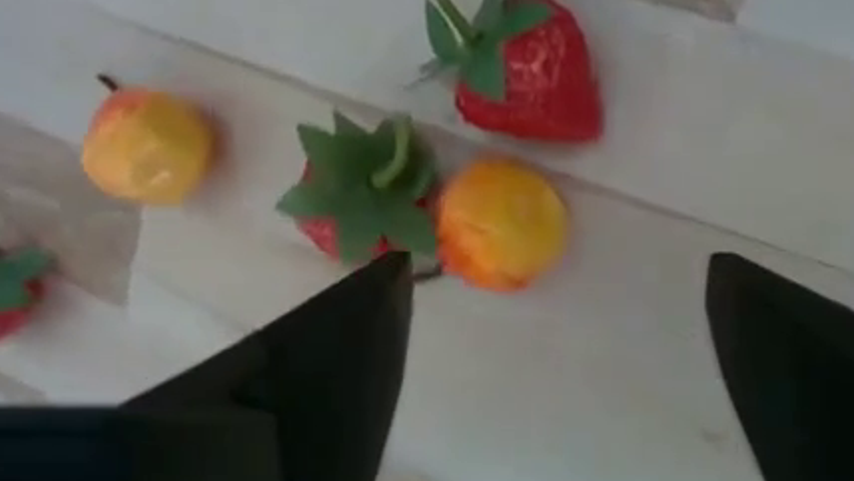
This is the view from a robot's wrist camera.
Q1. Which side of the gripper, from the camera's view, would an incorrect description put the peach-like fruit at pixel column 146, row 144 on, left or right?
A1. right

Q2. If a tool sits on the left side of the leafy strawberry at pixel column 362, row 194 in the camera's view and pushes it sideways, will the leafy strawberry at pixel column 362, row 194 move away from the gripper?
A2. no

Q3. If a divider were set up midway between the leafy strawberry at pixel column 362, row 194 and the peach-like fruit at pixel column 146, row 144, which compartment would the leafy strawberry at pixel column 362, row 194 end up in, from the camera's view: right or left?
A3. right

